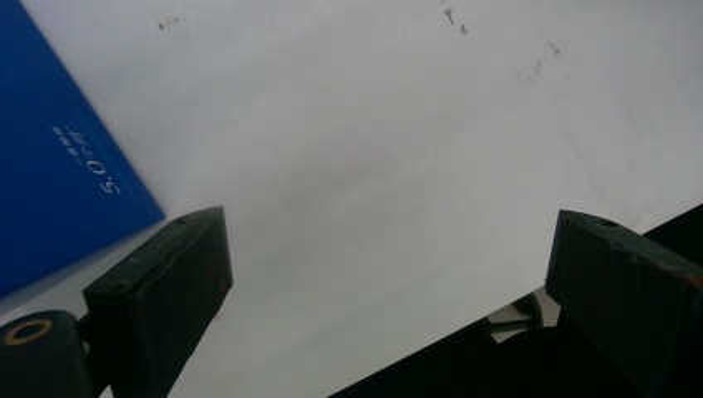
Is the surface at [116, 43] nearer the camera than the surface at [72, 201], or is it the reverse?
the surface at [72, 201]
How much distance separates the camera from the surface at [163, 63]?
17.4 centimetres
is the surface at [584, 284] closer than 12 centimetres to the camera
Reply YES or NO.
YES
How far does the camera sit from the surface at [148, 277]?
6.4 centimetres
